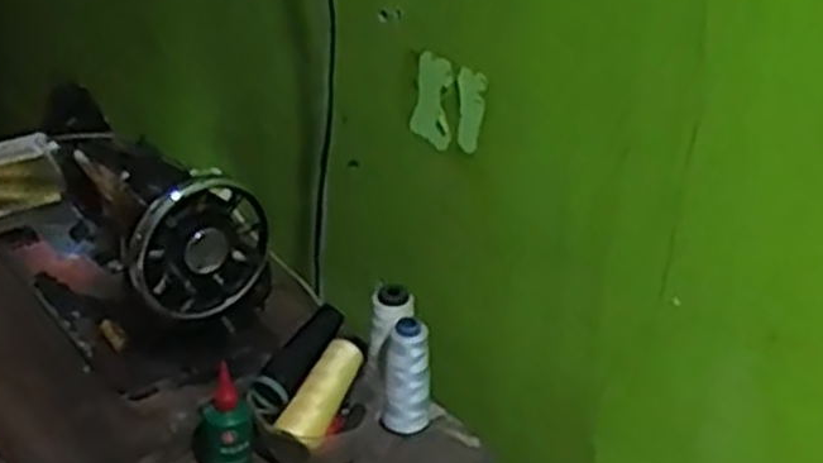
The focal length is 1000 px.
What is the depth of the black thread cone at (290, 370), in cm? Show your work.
Edges: (334, 307), (256, 412)
True size: about 12.0 cm
Size in the image = sqrt((334 - 256)^2 + (412 - 307)^2) = 131 px
Distance = focal length * true size / size in the image = 1000 * 12.0 / 131 = 91.6 cm
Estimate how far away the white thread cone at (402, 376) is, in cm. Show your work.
Edges: (405, 317), (405, 436)
True size: about 10.9 cm
Size in the image = 436 - 317 = 119 px
Distance = focal length * true size / size in the image = 1000 * 10.9 / 119 = 91.6 cm
